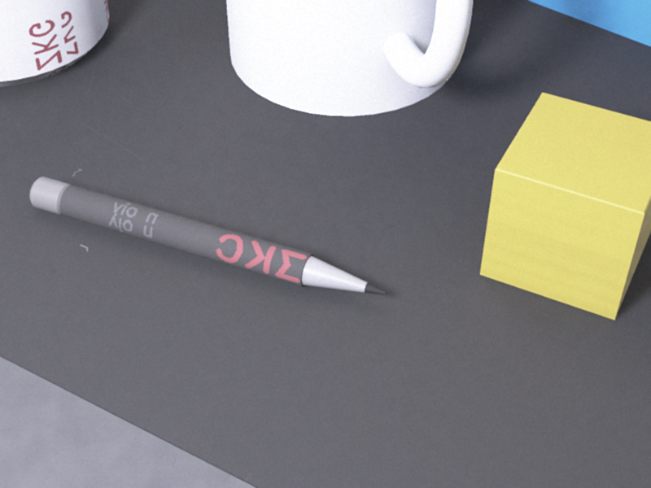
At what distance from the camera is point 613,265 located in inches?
10.42

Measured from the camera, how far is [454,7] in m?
0.282

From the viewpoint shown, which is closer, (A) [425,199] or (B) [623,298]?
(B) [623,298]

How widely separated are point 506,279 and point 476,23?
0.138 m

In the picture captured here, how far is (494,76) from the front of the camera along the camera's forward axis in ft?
1.186

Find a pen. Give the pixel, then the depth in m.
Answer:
(193, 237), 0.288 m

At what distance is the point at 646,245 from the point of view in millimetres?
298

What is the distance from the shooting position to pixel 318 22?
0.321 meters

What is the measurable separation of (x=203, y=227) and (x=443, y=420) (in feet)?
0.287

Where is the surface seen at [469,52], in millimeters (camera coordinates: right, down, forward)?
(52, -69, 373)

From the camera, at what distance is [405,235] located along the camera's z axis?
0.301 meters

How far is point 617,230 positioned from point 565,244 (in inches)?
0.59

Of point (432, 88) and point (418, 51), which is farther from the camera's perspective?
point (432, 88)

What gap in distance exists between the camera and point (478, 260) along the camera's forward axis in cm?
29.3

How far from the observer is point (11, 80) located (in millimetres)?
349

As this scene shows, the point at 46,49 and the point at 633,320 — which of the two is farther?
the point at 46,49

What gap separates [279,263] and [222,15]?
0.478 ft

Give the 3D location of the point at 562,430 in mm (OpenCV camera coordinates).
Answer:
(58, 45, 250)
